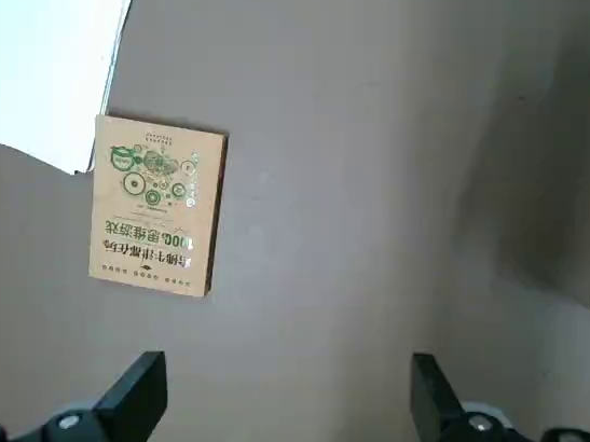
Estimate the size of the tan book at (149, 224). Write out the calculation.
Real span ~ 22.8 cm
Endpoints: (143, 286), (161, 125)
Span in pixels = sqrt((161 - 143)**2 + (286 - 125)**2) = 162 px
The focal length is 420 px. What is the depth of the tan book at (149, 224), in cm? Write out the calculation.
Distance = focal length * real span / span in pixels = 420 * 22.8 / 162 = 59.1 cm
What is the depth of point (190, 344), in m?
0.627
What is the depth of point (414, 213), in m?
0.567
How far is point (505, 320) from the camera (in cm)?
59.0
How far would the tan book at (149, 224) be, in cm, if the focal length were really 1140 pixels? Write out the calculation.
Distance = focal length * real span / span in pixels = 1140 * 22.8 / 162 = 160.4 cm
